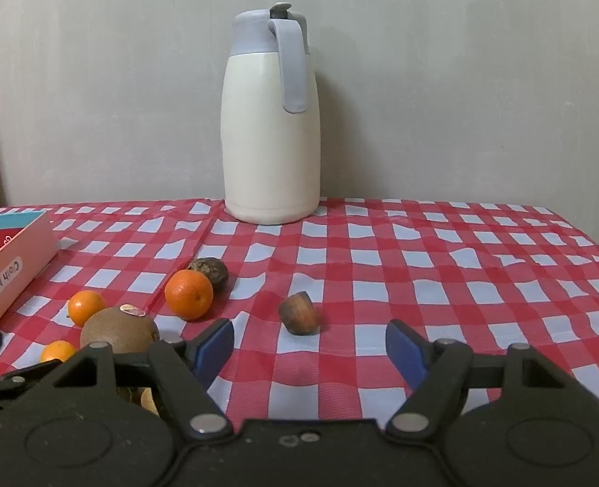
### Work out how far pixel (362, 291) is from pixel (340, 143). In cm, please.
28.7 cm

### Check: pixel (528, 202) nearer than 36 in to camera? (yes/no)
yes

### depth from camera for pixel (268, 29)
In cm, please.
33.0 cm

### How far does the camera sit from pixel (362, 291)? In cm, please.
29.5 cm

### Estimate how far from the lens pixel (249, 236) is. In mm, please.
398 mm

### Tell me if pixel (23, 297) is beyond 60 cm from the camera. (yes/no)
no

